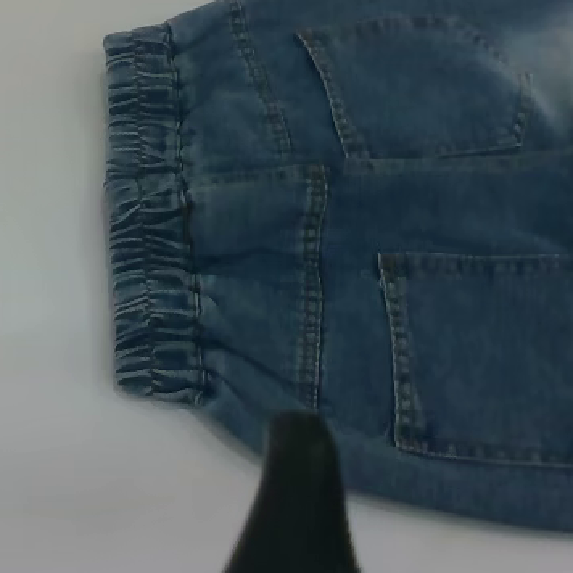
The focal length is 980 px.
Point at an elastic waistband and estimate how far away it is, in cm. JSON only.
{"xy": [150, 245], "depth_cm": 51.2}
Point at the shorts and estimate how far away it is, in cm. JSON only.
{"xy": [399, 197], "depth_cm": 53.1}
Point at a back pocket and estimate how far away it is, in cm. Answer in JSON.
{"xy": [528, 362], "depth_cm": 47.7}
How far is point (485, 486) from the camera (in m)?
0.45
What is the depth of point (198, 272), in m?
0.51
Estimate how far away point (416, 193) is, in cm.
53.2
